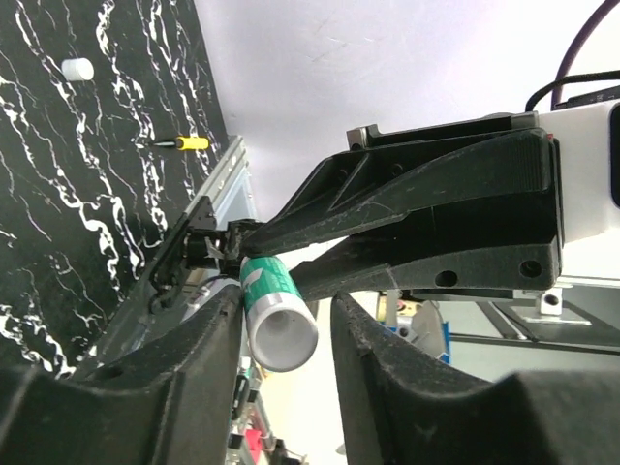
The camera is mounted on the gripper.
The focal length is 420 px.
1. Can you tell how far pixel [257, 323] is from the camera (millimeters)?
116 millimeters
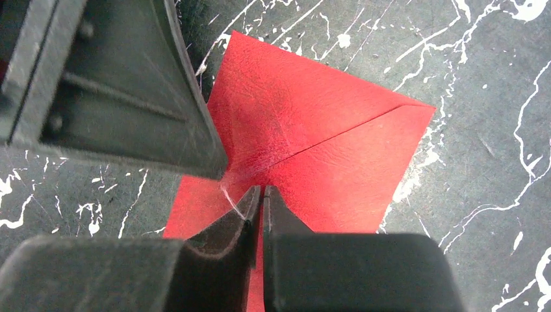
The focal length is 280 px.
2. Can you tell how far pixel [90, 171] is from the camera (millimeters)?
157 millimeters
